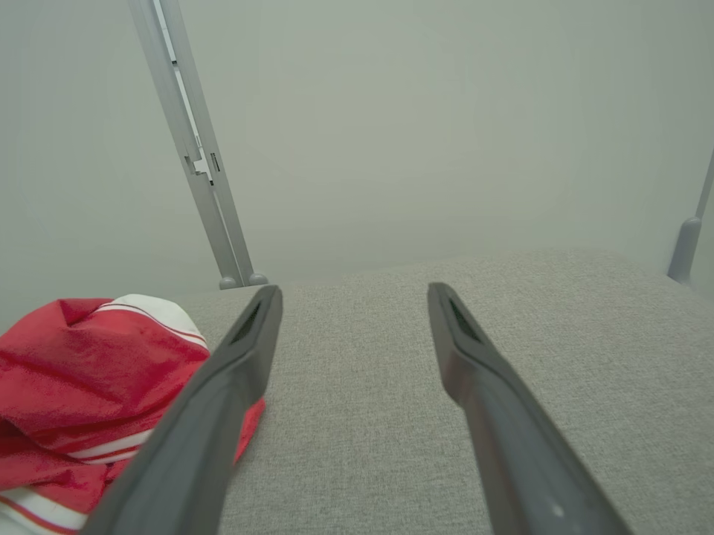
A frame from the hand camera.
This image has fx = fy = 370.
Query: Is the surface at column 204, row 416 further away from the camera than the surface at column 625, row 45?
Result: no
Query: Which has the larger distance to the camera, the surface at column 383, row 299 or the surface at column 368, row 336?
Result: Comparing the surface at column 368, row 336 and the surface at column 383, row 299, the more distant object is the surface at column 383, row 299.
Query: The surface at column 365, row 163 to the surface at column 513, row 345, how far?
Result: The straight-line distance between the surface at column 365, row 163 and the surface at column 513, row 345 is 48.6 cm.
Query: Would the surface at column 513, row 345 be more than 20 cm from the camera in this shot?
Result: yes
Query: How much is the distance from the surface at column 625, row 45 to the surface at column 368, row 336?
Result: The real-world distance between the surface at column 625, row 45 and the surface at column 368, row 336 is approximately 69.3 cm.
